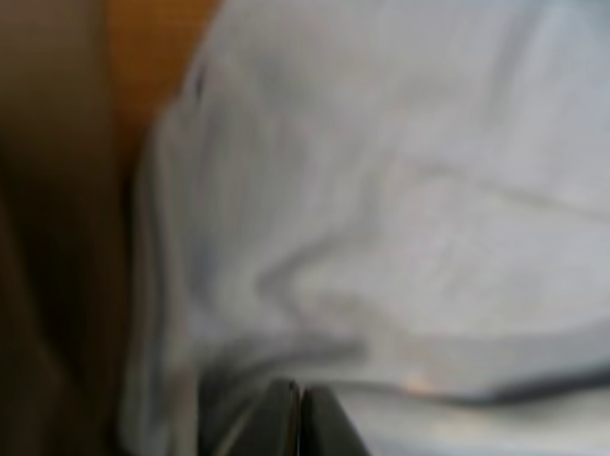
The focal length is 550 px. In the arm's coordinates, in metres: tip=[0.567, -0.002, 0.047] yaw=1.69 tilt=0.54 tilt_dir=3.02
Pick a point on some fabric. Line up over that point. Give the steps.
Fabric: pixel (488, 186)
Going straight down, the gripper lands at: (273, 353)
Error right in the picture ≈ 0.062 m
Error up in the picture ≈ 0.046 m
Picture right, in the arm's axes = (cos(yaw), sin(yaw)) = (cos(1.69), sin(1.69)) = (-0.119, 0.993)
Picture up, in the arm's axes = (-sin(yaw), cos(yaw)) = (-0.993, -0.119)
Move = error right · picture right + error up · picture up = 0.062 · (-0.119, 0.993) + 0.046 · (-0.993, -0.119) = (-0.053, 0.056) m
Target = tip + move = (0.567, -0.002) + (-0.053, 0.056) = (0.514, 0.054) m
Distance to move = √((-0.053)² + 0.056²) = 0.077 m
Lined up already (within 0.02 m)? 0.077 ≥ 0.02, so no
